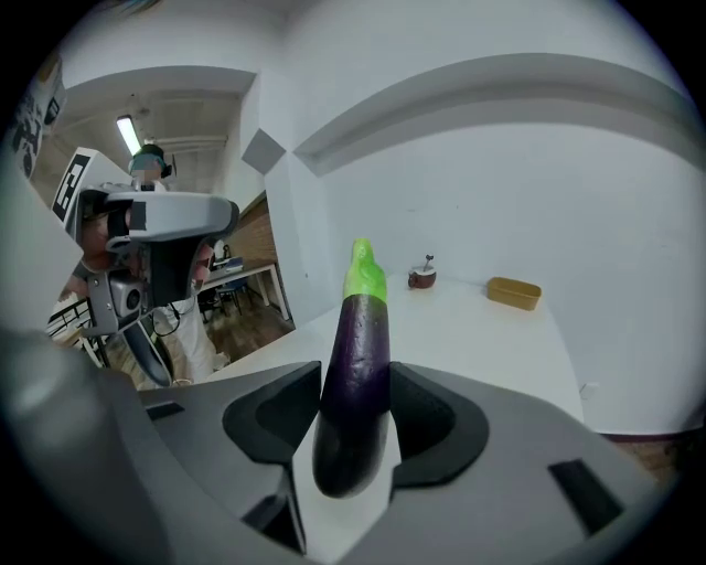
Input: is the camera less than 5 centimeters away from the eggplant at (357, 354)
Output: No.
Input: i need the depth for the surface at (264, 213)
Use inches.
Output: Approximately 74.3 inches.
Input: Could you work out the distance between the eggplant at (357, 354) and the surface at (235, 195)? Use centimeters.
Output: Approximately 315.7 centimeters.
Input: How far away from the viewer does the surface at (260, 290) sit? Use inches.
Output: Approximately 106.6 inches.
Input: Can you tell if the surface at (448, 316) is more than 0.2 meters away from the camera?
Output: Yes.
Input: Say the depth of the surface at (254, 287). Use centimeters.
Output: Approximately 309.2 centimeters.
